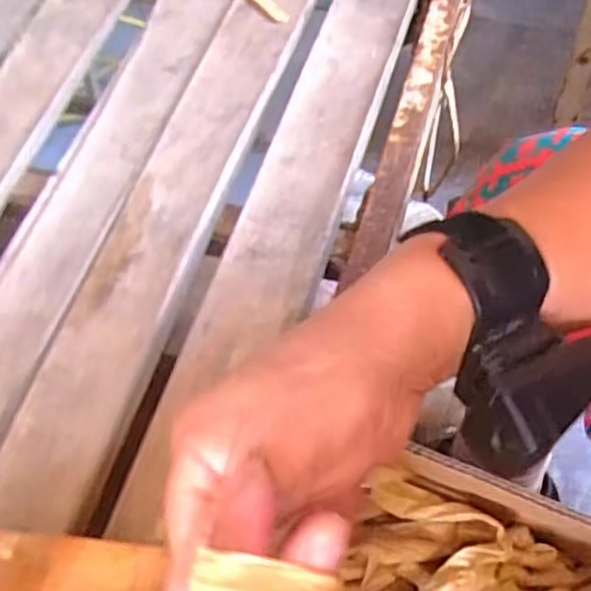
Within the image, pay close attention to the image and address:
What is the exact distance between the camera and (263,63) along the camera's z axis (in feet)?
1.61

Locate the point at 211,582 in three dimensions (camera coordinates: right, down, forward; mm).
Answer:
(-21, 73, 173)

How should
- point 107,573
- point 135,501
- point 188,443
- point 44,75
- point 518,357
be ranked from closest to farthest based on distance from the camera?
point 188,443 < point 518,357 < point 107,573 < point 135,501 < point 44,75

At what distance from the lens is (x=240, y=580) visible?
0.561 feet

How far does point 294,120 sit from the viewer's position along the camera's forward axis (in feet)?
1.50

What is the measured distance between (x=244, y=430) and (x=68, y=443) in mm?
186

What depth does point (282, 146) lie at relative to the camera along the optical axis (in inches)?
17.59

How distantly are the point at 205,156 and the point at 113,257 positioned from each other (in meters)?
0.09

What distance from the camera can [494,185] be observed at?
1.216ft

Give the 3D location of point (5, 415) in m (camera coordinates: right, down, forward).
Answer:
(-0.156, 0.065, 0.380)

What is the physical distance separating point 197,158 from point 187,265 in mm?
84

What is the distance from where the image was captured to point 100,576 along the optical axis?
307 mm

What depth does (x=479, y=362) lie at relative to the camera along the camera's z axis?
25.6cm

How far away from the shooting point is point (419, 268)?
0.25m

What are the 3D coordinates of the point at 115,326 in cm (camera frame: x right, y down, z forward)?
(-10.2, 1.8, 39.7)

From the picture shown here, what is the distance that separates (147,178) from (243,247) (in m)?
0.09

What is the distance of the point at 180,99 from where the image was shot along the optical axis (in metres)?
0.48

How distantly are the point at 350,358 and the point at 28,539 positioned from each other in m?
0.19

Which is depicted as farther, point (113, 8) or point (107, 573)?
point (113, 8)

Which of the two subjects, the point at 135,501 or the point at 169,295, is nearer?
the point at 135,501

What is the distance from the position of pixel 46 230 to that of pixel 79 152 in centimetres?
6.4

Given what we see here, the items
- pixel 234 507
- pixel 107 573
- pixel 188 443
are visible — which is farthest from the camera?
pixel 107 573

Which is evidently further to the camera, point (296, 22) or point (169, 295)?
point (296, 22)
